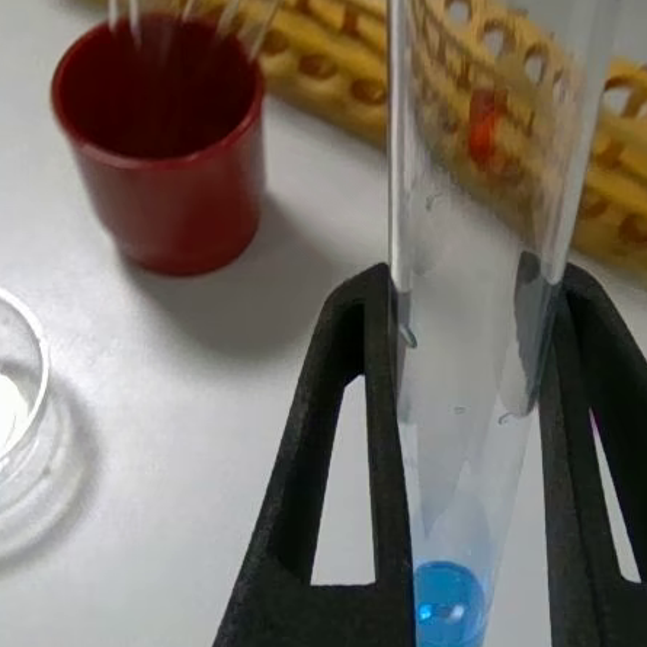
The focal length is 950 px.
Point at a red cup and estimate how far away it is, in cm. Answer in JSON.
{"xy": [154, 99], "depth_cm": 40.2}
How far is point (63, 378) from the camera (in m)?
0.40
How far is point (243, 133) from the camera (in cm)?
35.8
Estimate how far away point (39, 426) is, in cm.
38.7
